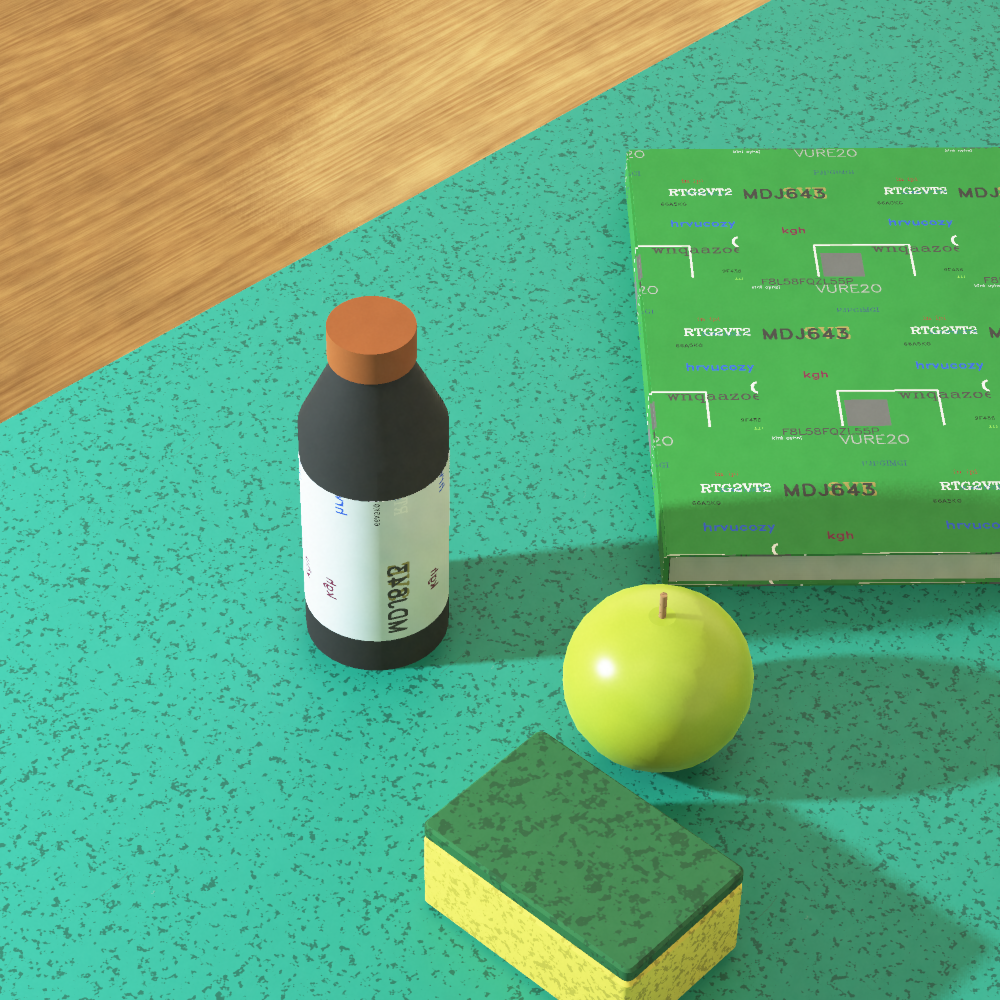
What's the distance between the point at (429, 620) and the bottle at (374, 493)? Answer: 0.072 m
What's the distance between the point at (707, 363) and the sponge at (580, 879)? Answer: 0.283 m
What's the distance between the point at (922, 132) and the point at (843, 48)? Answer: 0.068 m
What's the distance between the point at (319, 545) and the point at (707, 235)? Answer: 0.267 m
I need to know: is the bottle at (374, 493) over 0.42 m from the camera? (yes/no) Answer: yes
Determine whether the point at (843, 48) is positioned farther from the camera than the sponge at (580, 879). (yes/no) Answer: yes
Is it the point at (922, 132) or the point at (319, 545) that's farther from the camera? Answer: the point at (922, 132)
